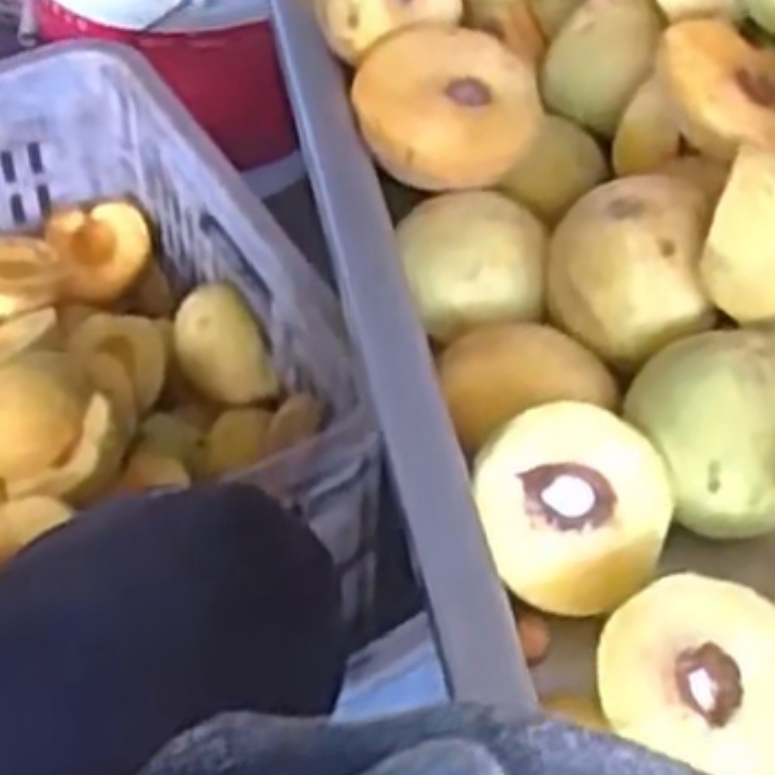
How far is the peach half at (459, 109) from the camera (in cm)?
58.4
